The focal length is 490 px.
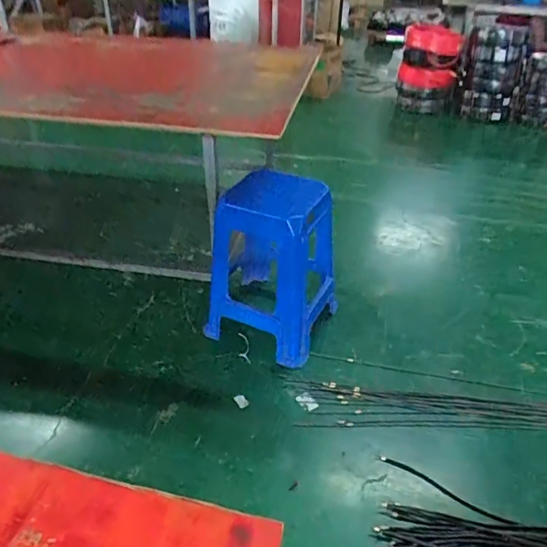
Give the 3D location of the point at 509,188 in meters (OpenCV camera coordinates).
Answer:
(1.231, -0.442, 2.572)

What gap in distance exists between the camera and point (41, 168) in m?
2.643

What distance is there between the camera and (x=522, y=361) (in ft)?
5.439

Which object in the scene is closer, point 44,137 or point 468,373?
point 468,373

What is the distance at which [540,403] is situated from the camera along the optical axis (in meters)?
1.544

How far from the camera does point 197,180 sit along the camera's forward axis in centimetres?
250.3

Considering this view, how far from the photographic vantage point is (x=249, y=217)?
1.475 m

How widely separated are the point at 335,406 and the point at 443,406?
1.109ft

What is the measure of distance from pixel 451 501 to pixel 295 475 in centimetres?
41.0

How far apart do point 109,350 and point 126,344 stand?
60 millimetres

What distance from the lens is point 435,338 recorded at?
5.584 ft

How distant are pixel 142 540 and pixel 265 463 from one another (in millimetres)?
896

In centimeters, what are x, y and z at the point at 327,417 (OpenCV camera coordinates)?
(16.1, 43.4, 147.9)

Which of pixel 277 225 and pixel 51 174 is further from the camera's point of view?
pixel 51 174

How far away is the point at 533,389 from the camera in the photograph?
1581 millimetres

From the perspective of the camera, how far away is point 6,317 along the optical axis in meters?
1.675

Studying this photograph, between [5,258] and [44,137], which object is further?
[44,137]

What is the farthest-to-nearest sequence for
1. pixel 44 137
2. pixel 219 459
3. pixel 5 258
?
pixel 44 137 → pixel 5 258 → pixel 219 459

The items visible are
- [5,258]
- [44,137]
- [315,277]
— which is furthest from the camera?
[44,137]

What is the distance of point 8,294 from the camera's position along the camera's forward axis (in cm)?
173.8

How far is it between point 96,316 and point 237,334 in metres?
0.538

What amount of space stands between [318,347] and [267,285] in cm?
33.3

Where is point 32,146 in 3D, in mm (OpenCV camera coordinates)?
(-1240, -655, 2537)
